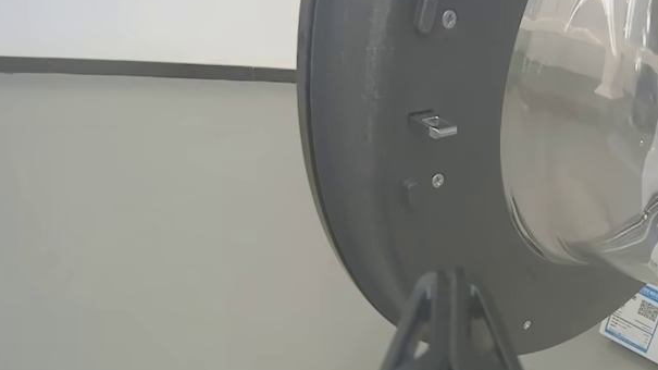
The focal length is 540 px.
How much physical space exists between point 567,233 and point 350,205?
0.13 m

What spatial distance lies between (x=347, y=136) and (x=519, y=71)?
3.75 inches

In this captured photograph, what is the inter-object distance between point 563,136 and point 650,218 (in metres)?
0.07

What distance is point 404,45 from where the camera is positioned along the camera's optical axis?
0.22m

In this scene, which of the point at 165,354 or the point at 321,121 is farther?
the point at 165,354

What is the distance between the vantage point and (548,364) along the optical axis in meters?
0.66

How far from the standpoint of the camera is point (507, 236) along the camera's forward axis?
1.010ft

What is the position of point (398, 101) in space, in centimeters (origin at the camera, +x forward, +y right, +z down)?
(23.3, 3.0, -3.6)

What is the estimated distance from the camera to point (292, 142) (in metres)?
1.27

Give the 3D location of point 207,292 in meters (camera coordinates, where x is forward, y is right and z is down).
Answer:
(0.823, -0.168, 0.155)

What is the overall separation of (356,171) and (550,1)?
0.12m

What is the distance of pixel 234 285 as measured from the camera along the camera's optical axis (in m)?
0.83

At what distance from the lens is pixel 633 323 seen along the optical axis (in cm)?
63.9

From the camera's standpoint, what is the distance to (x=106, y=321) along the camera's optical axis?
0.78 meters

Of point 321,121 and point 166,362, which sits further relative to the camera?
point 166,362

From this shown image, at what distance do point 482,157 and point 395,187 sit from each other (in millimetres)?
52

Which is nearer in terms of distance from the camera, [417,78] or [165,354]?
[417,78]

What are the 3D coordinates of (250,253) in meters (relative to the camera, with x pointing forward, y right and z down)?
(0.898, -0.118, 0.109)

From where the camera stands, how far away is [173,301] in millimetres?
807

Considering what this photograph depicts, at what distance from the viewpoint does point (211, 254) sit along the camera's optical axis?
90.3cm

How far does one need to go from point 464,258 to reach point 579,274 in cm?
12.9
